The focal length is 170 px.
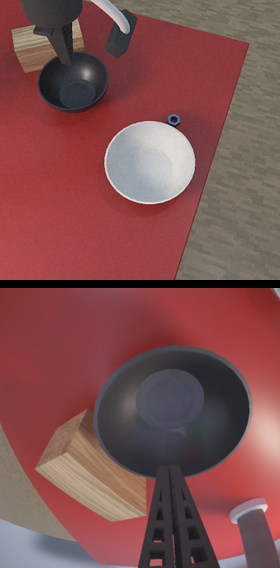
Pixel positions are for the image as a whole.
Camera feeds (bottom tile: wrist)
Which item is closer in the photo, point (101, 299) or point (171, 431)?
point (101, 299)

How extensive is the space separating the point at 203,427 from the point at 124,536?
1.311 feet

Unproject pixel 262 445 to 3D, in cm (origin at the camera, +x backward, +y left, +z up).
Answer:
(-19.1, -16.3, -2.3)

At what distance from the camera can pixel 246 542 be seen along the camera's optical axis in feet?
0.790

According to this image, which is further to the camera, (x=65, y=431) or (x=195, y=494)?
(x=195, y=494)

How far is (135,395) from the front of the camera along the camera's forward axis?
150 millimetres

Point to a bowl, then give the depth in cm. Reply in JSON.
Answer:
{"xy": [173, 411], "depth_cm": 16.1}

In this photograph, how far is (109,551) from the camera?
0.547 metres

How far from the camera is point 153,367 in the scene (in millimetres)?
130

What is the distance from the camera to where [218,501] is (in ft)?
0.912

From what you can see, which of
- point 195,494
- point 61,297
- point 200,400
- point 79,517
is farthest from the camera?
point 79,517

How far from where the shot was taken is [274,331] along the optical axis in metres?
0.107

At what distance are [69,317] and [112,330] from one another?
3.9 cm

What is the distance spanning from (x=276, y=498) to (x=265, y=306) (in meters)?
0.403

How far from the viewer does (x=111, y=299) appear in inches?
4.16

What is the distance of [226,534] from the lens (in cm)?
42.4

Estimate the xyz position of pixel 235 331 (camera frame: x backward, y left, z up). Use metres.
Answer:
(-0.114, -0.079, 0.081)

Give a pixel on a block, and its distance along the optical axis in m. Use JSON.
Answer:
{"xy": [92, 471], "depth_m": 0.133}

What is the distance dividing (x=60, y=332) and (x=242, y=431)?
0.171m
